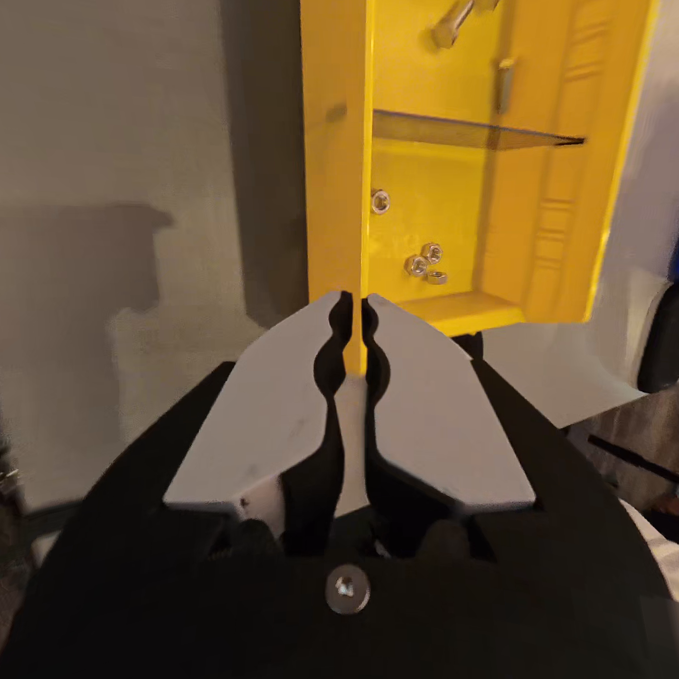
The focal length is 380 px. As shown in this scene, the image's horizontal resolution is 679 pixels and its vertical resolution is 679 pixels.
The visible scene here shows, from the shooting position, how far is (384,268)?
0.314 metres

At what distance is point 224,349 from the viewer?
0.279 m

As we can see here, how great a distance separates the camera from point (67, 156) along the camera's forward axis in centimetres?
20.5

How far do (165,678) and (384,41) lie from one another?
323mm

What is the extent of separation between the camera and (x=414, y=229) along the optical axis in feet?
1.031

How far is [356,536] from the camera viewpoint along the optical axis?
516mm

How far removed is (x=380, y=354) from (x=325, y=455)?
33 millimetres

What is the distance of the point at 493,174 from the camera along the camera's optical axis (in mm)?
333

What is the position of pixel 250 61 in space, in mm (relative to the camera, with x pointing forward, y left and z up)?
(225, 53, 167)

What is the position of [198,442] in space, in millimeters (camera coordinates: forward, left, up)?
(77, 27, -20)

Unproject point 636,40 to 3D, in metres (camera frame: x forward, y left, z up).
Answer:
(0.229, -0.193, 0.194)

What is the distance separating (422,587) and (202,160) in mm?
248

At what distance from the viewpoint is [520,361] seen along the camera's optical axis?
0.445 meters

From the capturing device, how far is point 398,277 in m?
0.323

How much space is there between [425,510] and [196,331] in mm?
230

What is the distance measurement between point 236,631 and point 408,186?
303 millimetres

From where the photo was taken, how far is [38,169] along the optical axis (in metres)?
0.202

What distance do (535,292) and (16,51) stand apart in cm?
36.8
